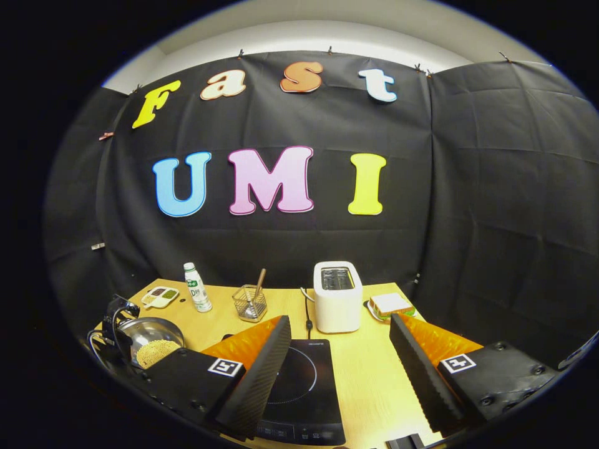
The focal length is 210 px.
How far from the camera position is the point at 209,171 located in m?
0.81

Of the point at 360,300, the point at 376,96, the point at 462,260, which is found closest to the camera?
the point at 360,300

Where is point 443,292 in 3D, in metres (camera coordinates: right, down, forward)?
(0.714, 0.399, 0.759)

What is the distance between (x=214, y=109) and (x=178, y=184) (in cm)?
43.2

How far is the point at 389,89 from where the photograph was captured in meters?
0.76

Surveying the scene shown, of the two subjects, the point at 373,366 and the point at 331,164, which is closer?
the point at 373,366

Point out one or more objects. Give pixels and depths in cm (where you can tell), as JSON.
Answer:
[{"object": "pot", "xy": [150, 343]}, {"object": "toaster", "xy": [337, 296], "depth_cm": 45.2}, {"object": "sandwich", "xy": [390, 305], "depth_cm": 50.6}, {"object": "cooktop", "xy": [299, 393]}]

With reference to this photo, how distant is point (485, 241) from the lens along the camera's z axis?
0.57 metres

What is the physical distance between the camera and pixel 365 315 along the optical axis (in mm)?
547

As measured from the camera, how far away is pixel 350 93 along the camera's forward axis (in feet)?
2.49

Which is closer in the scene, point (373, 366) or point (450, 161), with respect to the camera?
point (373, 366)

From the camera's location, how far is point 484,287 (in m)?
0.54

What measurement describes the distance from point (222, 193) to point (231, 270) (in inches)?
16.48

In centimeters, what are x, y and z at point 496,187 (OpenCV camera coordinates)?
(79.3, -19.0, 50.5)

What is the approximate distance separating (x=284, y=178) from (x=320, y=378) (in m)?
0.80

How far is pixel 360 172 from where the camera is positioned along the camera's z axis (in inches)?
32.94

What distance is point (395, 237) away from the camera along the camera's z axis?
2.954 feet

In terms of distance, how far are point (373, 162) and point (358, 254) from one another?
0.50 meters
